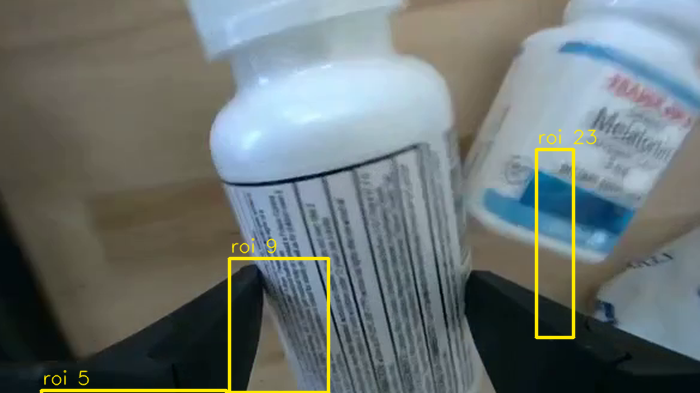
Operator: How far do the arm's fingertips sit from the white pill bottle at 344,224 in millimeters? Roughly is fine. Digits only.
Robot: 32
